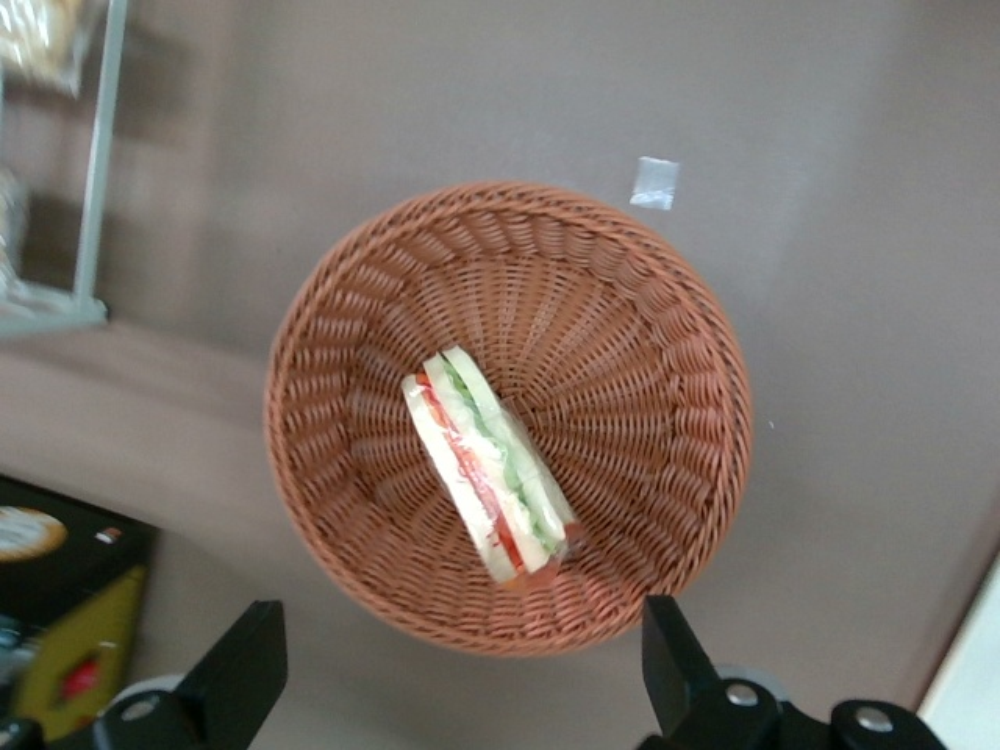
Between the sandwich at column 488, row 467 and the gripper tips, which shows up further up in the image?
The sandwich at column 488, row 467

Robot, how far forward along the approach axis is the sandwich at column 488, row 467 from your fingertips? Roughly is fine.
About 17 centimetres

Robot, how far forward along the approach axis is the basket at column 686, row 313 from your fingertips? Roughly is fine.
About 20 centimetres

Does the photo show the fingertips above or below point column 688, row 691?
Above

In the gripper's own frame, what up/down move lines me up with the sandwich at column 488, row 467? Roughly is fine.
2 centimetres down

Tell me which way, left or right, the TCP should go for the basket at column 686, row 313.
Right

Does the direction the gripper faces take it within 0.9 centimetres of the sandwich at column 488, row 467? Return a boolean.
False

